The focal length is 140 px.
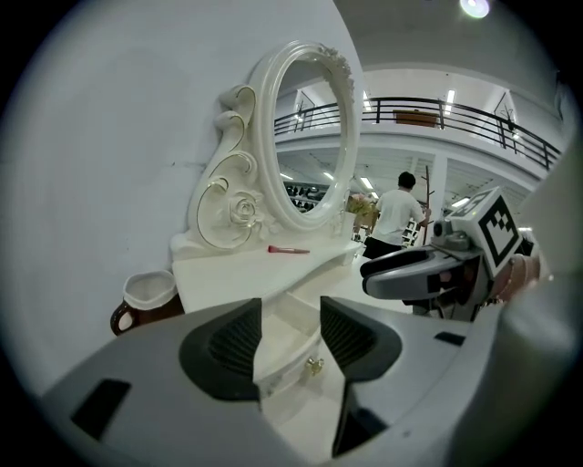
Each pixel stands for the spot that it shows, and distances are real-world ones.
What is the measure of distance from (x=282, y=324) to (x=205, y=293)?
0.513 feet

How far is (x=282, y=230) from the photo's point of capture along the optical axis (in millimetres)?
375

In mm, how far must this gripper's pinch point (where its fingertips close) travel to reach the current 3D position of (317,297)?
266

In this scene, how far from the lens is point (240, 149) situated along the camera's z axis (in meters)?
0.22

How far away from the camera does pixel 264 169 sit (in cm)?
25.8

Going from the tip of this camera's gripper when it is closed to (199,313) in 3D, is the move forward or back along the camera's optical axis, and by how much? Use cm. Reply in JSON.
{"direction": "back", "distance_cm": 4.6}

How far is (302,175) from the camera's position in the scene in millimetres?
3535

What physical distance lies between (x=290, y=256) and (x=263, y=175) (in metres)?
0.20

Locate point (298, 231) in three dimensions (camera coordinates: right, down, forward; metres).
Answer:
(0.019, -0.008, 0.418)

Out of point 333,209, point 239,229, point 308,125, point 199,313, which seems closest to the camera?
point 199,313

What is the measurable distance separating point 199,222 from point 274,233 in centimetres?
18.7

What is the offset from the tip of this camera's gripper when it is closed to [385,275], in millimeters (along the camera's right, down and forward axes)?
(86, -12, 10)

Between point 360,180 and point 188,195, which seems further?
point 360,180

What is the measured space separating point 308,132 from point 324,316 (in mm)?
3722

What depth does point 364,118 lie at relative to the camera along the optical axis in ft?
7.50

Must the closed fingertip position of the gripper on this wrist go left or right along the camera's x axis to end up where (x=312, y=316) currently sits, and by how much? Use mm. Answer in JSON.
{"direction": "right", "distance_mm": 27}

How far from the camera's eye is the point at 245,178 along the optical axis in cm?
24.7

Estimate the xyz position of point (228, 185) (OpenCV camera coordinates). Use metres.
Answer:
(-0.115, -0.087, 0.227)

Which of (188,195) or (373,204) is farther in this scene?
(373,204)

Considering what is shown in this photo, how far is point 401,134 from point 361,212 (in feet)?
8.04

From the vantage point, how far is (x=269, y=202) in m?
0.30

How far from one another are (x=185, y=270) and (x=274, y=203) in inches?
8.74

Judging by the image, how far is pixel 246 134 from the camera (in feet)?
0.70

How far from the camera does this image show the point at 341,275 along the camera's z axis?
48.9 centimetres

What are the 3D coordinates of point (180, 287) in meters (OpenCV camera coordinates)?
(-0.147, 0.072, 0.146)

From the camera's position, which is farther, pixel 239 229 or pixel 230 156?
pixel 239 229

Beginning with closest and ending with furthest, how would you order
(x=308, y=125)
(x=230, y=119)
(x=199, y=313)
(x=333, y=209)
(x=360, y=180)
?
(x=199, y=313), (x=230, y=119), (x=333, y=209), (x=308, y=125), (x=360, y=180)
